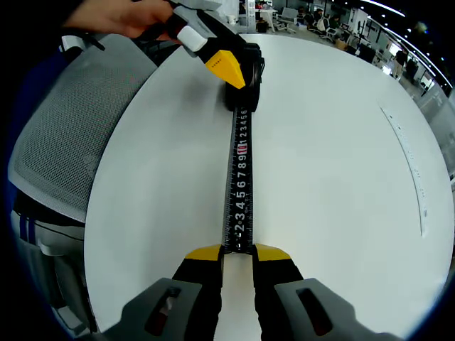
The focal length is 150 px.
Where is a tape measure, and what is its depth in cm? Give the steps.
Location: (239, 188)
Edge pixels: (227, 180), (252, 180)
Span in the image = 252 - 227 = 25 px
Physical span ≈ 2.2 cm
Distance = focal length * physical span / span in the image = 150 * 2.2 / 25 = 13.2 cm
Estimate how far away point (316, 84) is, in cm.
22.0
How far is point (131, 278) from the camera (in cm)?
11.5
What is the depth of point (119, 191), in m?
0.16
